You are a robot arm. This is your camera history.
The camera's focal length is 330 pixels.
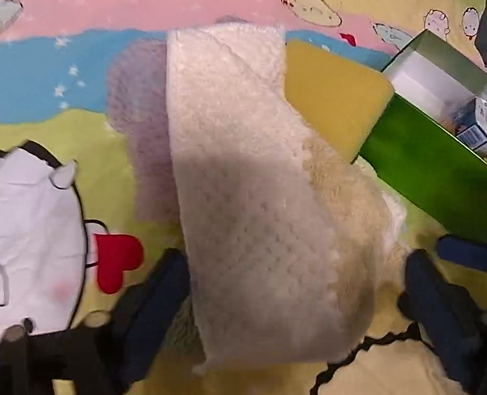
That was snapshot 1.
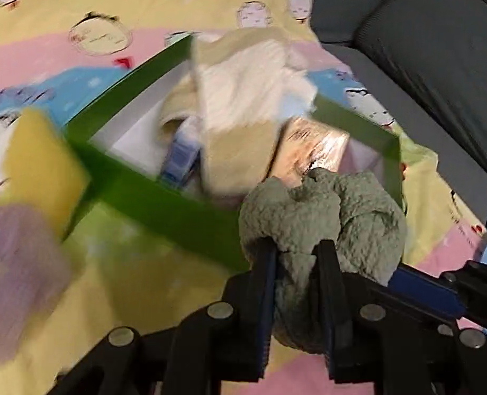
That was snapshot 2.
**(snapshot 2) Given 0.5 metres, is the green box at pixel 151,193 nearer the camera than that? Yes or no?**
yes

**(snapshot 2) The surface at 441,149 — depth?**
0.564 metres

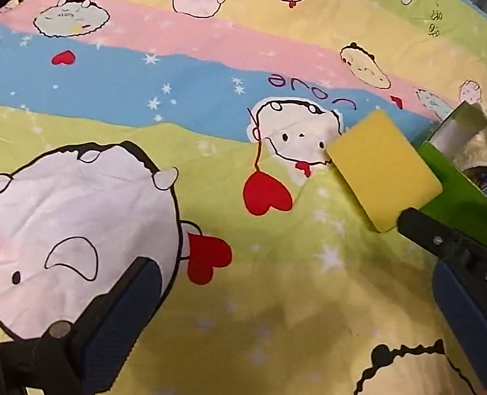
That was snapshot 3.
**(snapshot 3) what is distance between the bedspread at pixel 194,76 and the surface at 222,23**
0.147 metres

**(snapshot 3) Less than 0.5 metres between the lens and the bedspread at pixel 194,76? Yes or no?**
yes

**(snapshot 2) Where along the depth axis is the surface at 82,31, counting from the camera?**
0.389 metres

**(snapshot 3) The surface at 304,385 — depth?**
0.165 metres

